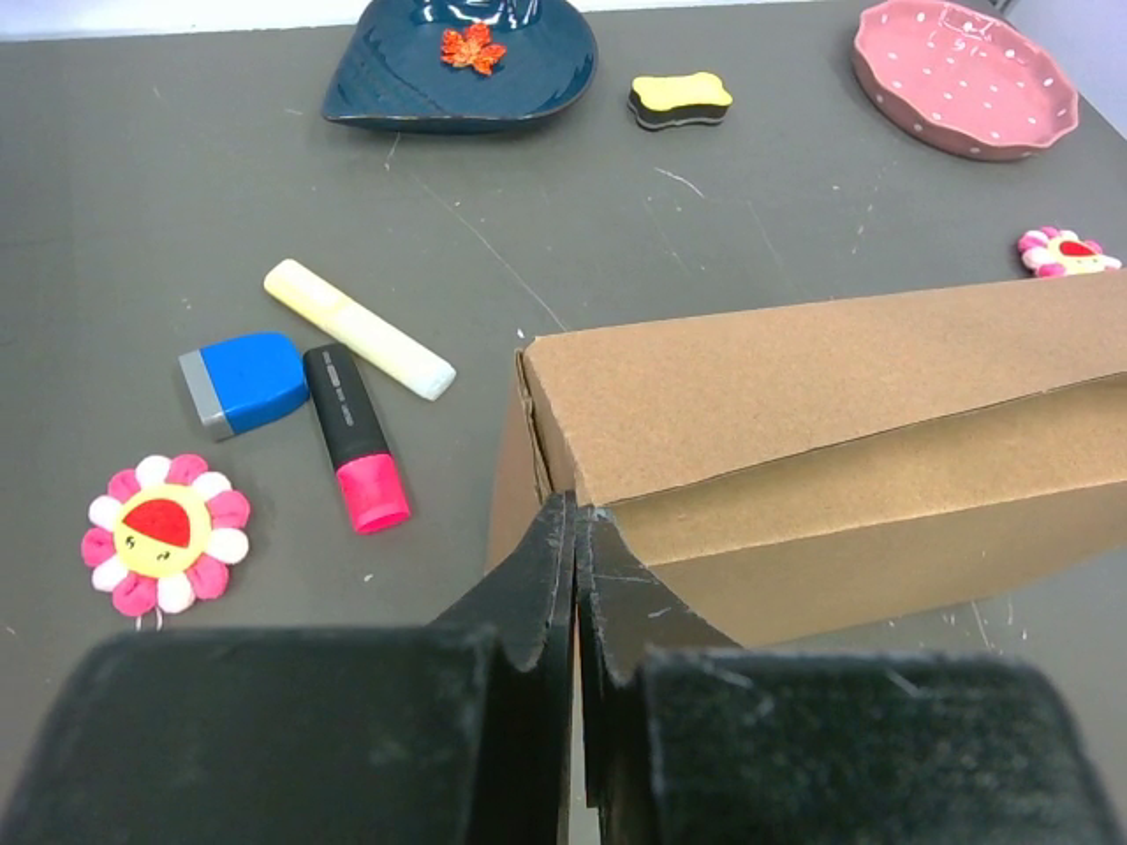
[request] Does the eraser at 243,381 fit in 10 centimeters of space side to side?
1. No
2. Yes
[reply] 2. Yes
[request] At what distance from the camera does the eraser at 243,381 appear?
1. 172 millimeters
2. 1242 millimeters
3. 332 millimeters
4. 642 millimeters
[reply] 3. 332 millimeters
